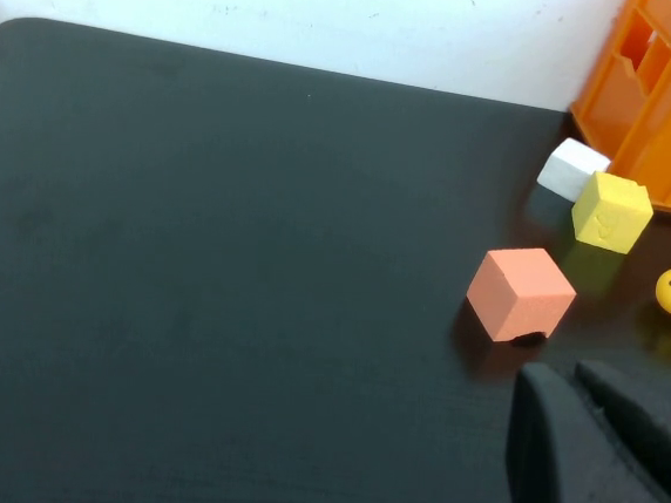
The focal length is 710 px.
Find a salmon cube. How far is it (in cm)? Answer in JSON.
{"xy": [519, 292], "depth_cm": 38.7}
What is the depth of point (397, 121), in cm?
59.0
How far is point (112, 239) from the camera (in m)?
0.410
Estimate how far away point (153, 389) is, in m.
0.336
